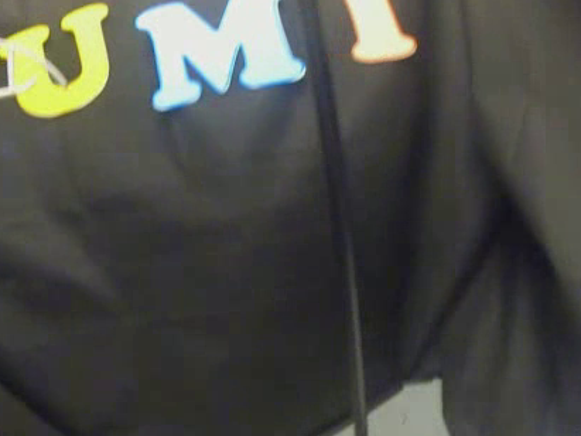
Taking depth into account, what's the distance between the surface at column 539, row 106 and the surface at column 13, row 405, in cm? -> Around 170.5 centimeters
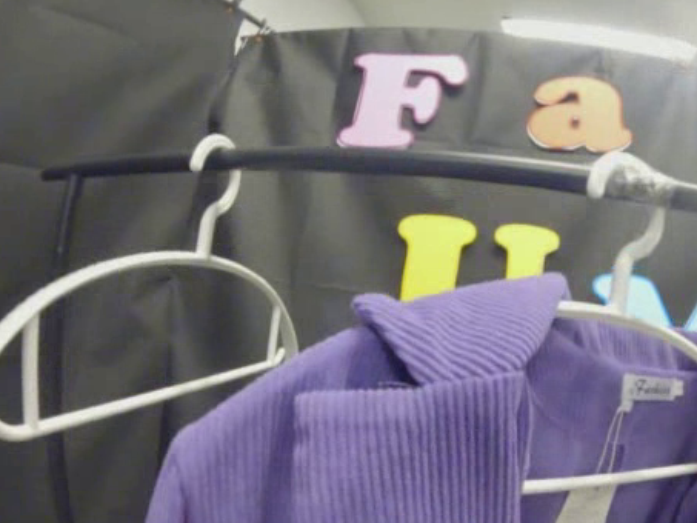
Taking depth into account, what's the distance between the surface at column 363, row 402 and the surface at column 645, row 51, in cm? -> Around 129.2 centimeters
